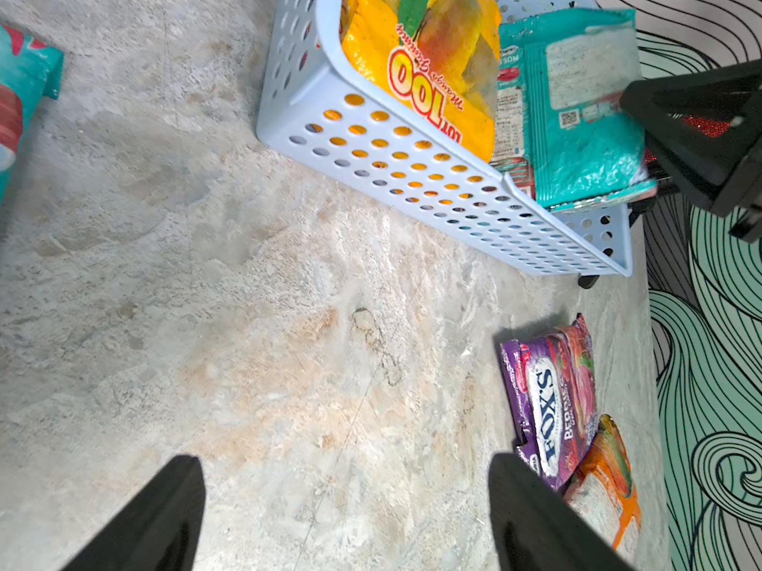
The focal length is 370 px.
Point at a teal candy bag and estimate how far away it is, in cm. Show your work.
Location: (570, 51)
Edge pixels: (561, 10), (586, 205)
Apparent size = √((586 - 561)² + (205 - 10)²) = 197 px
Real size ≈ 14.5 cm
Depth = focal length · real size / apparent size = 370 · 14.5 / 197 = 27.2 cm
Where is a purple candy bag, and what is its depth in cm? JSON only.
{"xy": [548, 367], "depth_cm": 32.8}
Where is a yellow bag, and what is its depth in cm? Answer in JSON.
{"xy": [419, 12], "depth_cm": 21.5}
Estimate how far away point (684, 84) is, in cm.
23.3
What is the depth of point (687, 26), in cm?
50.6
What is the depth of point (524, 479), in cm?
8.1
